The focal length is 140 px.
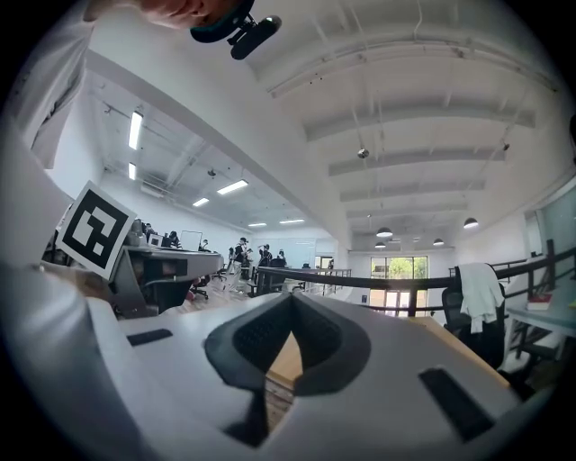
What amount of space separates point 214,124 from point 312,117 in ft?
6.411

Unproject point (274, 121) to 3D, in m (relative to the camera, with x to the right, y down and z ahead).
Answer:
(-0.253, -1.610, 1.800)

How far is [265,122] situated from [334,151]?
199.3cm

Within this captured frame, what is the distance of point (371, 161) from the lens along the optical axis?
308.3cm

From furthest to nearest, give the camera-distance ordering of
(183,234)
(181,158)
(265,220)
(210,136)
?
(265,220), (183,234), (181,158), (210,136)

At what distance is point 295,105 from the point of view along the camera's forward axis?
77.66 inches

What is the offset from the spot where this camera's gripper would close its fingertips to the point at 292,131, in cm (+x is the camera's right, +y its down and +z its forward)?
(3.7, -177.3, 212.0)

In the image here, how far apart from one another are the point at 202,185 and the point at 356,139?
205.33 inches

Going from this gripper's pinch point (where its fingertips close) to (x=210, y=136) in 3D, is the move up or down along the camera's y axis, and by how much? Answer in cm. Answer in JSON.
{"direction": "up", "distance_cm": 99.3}

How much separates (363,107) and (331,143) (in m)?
1.069

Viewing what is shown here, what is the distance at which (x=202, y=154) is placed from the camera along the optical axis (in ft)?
9.740

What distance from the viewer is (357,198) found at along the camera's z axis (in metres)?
4.459

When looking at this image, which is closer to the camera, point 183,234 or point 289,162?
point 289,162

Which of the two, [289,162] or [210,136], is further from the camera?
[289,162]

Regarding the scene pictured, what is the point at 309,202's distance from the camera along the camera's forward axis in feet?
8.843

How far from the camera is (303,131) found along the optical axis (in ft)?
8.376

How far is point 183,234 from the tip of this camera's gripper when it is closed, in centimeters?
599.7

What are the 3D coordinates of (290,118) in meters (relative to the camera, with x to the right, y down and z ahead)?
(-0.020, -1.972, 2.139)

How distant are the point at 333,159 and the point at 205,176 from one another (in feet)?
13.248

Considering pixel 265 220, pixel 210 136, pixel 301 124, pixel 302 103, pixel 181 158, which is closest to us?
pixel 210 136

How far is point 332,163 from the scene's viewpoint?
11.292 feet

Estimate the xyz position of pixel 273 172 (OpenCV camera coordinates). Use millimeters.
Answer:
(-250, -725, 1793)

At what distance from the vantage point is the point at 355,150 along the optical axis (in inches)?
112.57

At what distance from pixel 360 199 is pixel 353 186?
54.4 cm

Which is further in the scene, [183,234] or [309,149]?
[183,234]

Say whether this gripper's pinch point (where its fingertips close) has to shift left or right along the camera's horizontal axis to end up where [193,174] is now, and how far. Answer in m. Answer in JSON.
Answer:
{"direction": "left", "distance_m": 3.278}

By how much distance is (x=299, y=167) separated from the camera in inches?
94.25
